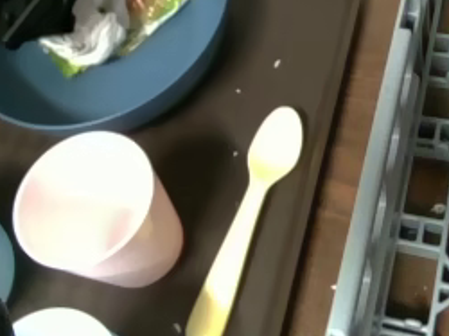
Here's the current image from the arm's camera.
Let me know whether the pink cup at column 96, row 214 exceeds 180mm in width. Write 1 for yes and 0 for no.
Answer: 0
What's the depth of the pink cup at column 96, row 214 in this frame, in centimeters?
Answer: Its depth is about 34.3cm.
